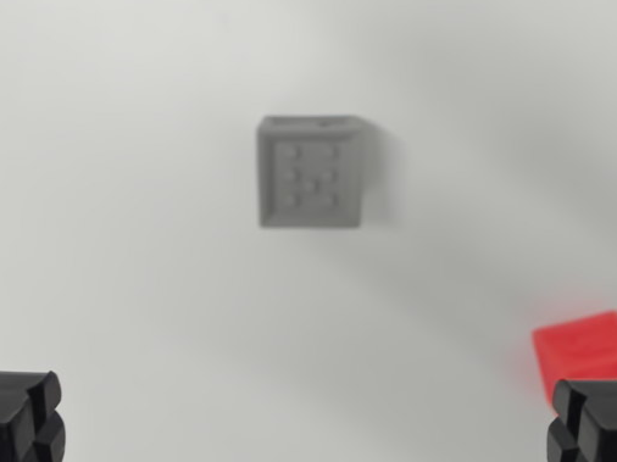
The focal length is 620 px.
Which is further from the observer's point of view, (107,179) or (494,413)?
(494,413)

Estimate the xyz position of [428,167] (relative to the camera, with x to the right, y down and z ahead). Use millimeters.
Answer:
(73, -39, 373)

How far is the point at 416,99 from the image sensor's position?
362mm

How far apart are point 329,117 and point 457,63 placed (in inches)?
3.14

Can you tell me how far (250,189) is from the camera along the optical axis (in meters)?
0.38

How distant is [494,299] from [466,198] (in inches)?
2.78

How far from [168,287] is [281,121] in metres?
0.13

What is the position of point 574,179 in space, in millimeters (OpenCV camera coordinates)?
(162, -31, 374)

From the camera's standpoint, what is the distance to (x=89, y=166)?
377 millimetres

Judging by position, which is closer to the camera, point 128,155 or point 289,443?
point 128,155

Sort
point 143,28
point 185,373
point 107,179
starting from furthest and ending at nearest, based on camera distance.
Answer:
point 185,373, point 107,179, point 143,28

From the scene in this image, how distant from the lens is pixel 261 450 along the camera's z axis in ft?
1.42

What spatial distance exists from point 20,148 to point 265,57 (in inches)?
6.18

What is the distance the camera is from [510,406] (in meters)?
0.42

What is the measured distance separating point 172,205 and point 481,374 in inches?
9.08

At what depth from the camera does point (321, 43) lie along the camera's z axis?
35.4 cm

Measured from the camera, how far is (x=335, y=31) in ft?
1.16

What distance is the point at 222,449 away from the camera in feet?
1.42

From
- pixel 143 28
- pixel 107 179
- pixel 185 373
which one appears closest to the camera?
pixel 143 28

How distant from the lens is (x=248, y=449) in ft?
1.42

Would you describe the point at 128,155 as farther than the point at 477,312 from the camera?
No

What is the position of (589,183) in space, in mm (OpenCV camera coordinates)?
(171, -29, 375)

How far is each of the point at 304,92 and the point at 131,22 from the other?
4.13 inches
